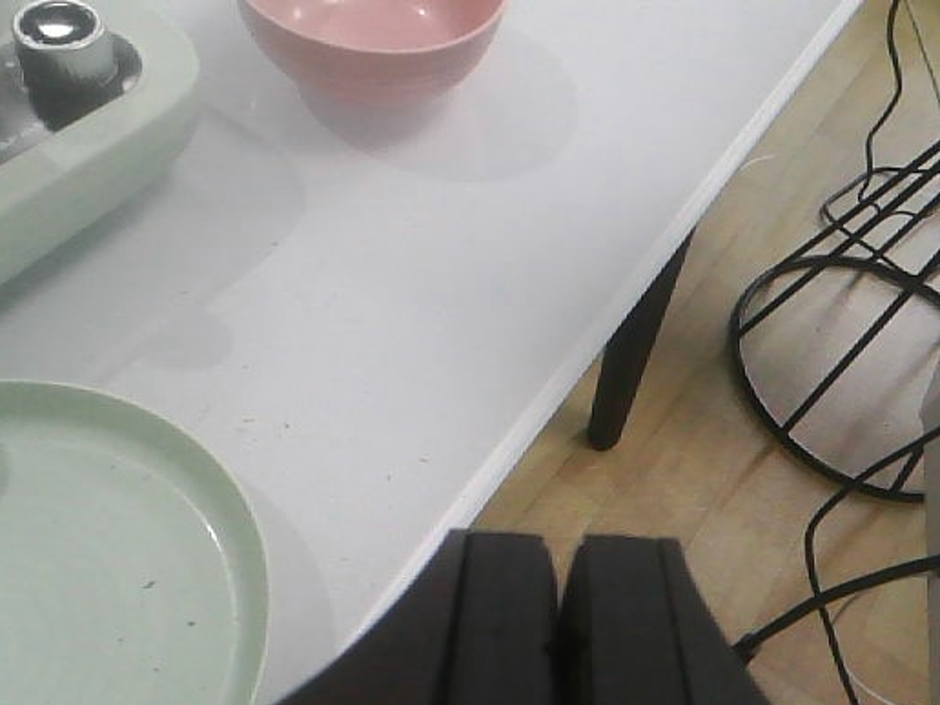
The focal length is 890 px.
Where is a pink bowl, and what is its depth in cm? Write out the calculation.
Pixel: (387, 53)
Endpoints: (265, 52), (483, 52)
Apparent size = 483 - 265 = 218 px
Real size ≈ 9.7 cm
Distance = focal length × real size / apparent size = 890 × 9.7 / 218 = 39.6 cm
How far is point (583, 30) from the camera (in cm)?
53.6
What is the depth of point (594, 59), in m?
0.522
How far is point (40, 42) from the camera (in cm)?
33.1
